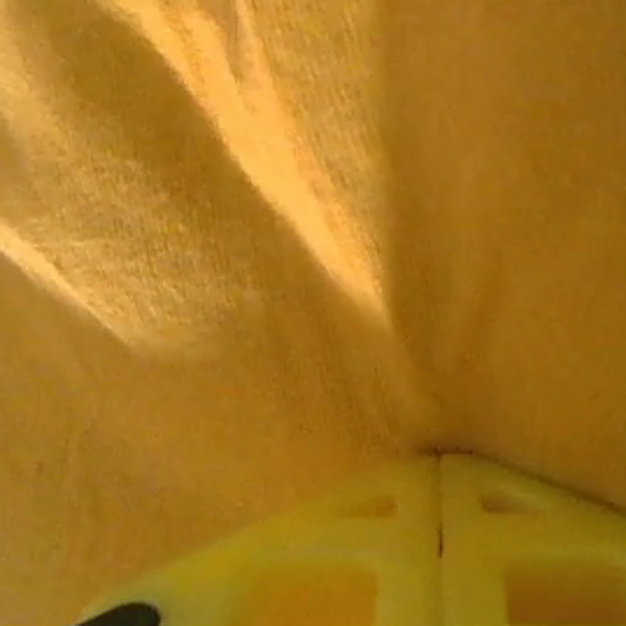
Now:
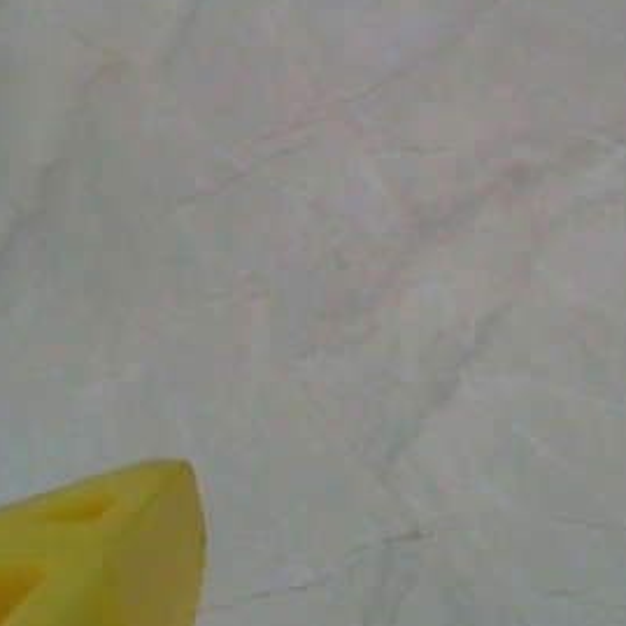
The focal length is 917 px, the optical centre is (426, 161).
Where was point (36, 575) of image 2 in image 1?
on the gripper
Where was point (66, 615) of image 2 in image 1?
on the gripper
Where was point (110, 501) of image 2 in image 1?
on the gripper
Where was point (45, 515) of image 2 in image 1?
on the gripper
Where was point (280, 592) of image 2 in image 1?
out of view
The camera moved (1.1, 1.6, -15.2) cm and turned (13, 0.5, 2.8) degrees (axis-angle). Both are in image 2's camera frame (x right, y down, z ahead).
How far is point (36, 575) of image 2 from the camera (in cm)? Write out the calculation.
In image 1: it moves with the camera, so can't triangulate
Depth by eye ≈ 6.8 cm
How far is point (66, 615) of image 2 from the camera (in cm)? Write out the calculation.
In image 1: it moves with the camera, so can't triangulate
Depth by eye ≈ 6.3 cm
